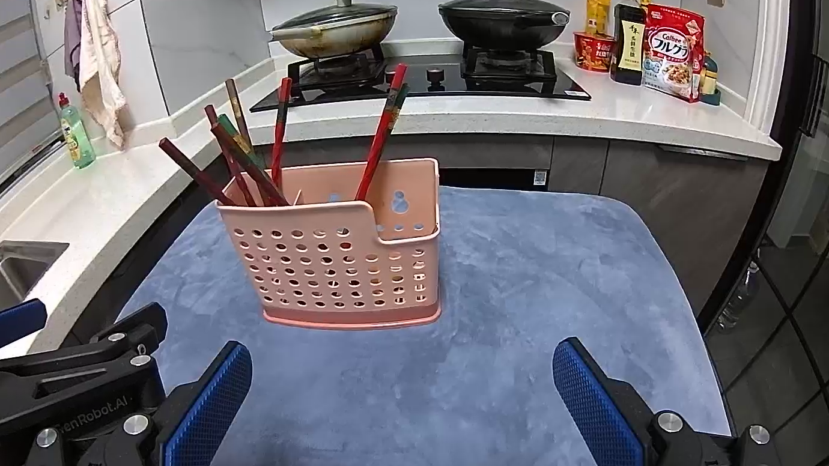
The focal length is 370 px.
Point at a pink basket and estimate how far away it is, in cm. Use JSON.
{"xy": [325, 262], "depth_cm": 30.6}
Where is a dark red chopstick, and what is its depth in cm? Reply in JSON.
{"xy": [167, 145], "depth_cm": 22.4}
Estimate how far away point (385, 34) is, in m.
0.827
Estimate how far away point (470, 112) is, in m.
0.631
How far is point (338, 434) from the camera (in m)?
0.270
